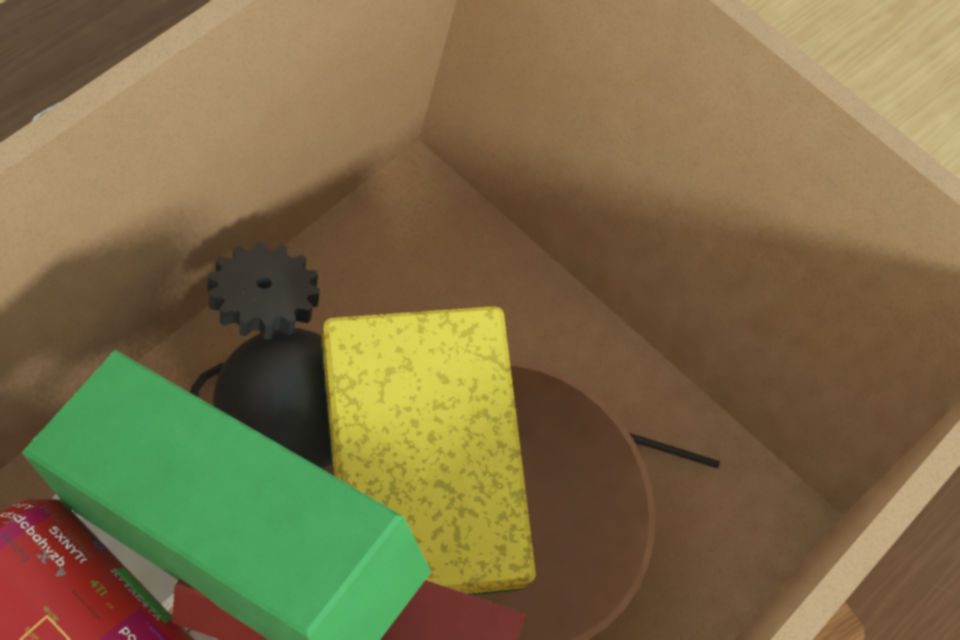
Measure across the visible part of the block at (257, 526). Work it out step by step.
Real size ~ 13.2 cm
Opposite edges: (67, 402), (396, 617)
Size in pixels = sqrt((396 - 67)**2 + (617 - 402)**2) = 393 px
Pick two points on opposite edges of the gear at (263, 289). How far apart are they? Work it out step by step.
Real size ~ 4.7 cm
Opposite edges: (207, 282), (318, 297)
Size in pixels = sqrt((318 - 207)**2 + (297 - 282)**2) = 112 px
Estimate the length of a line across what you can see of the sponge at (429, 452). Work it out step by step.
Real size ~ 7.4 cm
Opposite edges: (332, 465), (518, 442)
Size in pixels = sqrt((518 - 332)**2 + (465 - 442)**2) = 187 px
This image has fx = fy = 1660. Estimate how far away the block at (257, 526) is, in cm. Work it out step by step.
Depth = focal length * real size / size in pixels = 1660 * 13.2 / 393 = 55.8 cm
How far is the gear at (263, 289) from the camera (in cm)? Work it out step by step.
Depth = focal length * real size / size in pixels = 1660 * 4.7 / 112 = 69.7 cm
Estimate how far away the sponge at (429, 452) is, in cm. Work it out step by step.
Depth = focal length * real size / size in pixels = 1660 * 7.4 / 187 = 65.7 cm
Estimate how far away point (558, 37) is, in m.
0.714
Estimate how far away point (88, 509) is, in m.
0.550
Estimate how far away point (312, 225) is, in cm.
80.8
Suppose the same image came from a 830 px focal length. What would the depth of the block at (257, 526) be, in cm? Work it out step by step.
Depth = focal length * real size / size in pixels = 830 * 13.2 / 393 = 27.9 cm
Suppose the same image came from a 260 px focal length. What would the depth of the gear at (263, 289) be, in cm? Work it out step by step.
Depth = focal length * real size / size in pixels = 260 * 4.7 / 112 = 10.9 cm
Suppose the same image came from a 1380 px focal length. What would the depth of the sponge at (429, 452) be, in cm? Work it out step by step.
Depth = focal length * real size / size in pixels = 1380 * 7.4 / 187 = 54.6 cm
